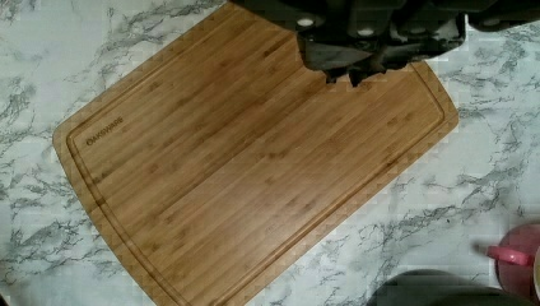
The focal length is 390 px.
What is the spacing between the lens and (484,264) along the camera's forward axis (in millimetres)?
452

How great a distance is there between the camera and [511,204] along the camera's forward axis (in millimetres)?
464

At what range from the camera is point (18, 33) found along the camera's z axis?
49.9cm

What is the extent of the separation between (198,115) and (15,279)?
0.915 feet

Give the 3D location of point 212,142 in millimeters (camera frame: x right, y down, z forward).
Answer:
(-75, -8, 461)

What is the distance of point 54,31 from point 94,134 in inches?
5.96

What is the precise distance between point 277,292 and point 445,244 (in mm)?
201

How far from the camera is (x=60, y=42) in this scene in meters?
0.497

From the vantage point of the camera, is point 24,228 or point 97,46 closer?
point 24,228

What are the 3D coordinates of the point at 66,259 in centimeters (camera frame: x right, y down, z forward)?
(-23.9, 12.6, 45.0)

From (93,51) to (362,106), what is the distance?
1.116 ft

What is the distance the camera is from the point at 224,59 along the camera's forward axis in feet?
1.569

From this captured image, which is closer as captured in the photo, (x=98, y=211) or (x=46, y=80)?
(x=98, y=211)

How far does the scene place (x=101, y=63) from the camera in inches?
19.37

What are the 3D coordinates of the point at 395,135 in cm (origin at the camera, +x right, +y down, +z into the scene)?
(14.1, -1.5, 46.3)

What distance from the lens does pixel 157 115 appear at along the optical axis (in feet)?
1.535

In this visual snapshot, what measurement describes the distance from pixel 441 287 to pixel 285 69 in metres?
0.288

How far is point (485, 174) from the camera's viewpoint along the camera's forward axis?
46.9 cm

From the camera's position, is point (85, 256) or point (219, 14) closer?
point (85, 256)

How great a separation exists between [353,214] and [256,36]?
9.66 inches

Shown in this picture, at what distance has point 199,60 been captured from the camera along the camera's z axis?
478 mm
